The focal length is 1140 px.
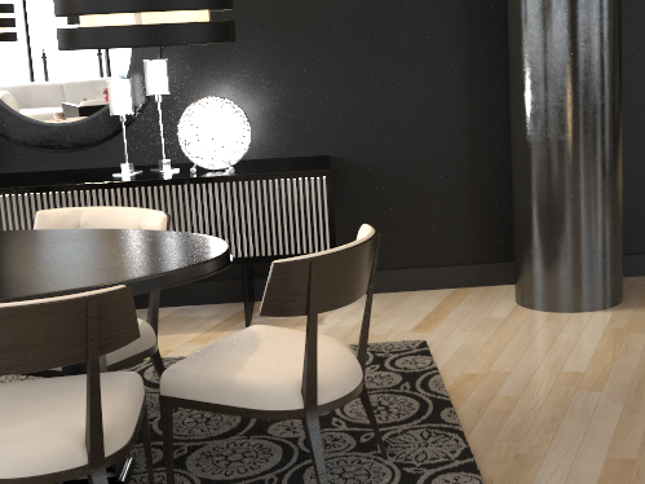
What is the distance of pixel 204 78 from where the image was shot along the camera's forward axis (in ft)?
19.6

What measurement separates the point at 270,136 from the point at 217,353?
8.36 ft

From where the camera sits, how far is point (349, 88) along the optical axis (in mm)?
6004

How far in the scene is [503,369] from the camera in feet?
15.6

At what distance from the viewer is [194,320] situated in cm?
588

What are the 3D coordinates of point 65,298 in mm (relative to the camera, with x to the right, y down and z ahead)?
(-660, 145, 2993)

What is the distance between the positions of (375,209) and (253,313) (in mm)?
863

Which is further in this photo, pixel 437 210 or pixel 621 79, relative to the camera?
pixel 437 210

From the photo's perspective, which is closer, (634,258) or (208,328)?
(208,328)

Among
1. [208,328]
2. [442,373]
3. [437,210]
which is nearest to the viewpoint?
[442,373]

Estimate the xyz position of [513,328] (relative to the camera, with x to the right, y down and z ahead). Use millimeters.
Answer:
(906, 408, 5354)

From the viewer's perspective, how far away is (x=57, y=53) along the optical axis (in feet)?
19.4

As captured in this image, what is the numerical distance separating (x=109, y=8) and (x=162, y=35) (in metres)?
0.16

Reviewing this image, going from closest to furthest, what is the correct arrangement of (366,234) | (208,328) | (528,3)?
(366,234) → (528,3) → (208,328)

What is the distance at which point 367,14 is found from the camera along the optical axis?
19.5 ft

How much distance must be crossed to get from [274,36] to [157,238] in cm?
230

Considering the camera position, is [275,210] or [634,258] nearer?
[275,210]

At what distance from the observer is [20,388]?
344cm

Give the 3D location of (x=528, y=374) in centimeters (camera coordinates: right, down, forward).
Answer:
(85, 55, 465)

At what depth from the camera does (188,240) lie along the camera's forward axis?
3.87m

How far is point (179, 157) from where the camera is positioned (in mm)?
6055

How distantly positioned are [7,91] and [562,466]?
3.62m

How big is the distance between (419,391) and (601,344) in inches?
39.6
